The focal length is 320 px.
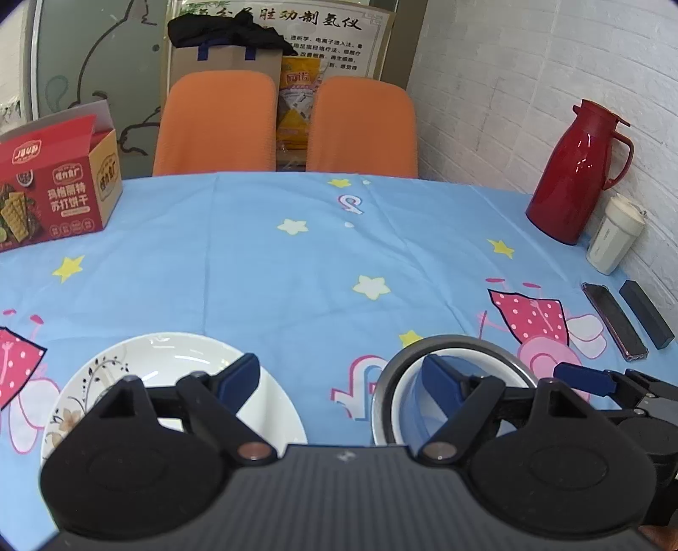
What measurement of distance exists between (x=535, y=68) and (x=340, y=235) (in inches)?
29.05

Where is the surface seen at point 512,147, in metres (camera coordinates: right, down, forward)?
(0.448, -0.372, 0.735)

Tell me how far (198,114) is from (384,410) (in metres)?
0.897

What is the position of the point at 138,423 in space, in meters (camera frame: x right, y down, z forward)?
(-0.052, 0.035, 0.058)

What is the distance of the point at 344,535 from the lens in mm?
38

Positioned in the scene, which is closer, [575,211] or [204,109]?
[575,211]

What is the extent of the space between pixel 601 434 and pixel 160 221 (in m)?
0.443

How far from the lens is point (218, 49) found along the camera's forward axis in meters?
0.809

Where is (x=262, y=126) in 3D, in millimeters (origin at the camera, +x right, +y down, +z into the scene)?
(-245, -429, 775)

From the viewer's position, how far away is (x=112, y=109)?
0.959 m

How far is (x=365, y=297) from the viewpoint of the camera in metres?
0.315

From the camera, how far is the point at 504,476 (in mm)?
48

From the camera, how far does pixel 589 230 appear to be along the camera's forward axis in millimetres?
547

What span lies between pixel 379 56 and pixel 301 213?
1.167 m

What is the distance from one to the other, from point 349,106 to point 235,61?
1.553 ft

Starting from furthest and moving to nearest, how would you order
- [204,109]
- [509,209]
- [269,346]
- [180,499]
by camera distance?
1. [204,109]
2. [509,209]
3. [269,346]
4. [180,499]

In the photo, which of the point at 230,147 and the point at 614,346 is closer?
the point at 614,346

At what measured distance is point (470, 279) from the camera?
0.370 meters

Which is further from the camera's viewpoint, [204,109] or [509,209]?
[204,109]

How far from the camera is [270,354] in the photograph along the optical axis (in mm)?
244

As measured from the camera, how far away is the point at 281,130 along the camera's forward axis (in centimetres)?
111.6

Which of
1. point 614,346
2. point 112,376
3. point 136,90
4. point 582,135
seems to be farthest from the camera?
point 136,90

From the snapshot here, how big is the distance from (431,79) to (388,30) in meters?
0.317
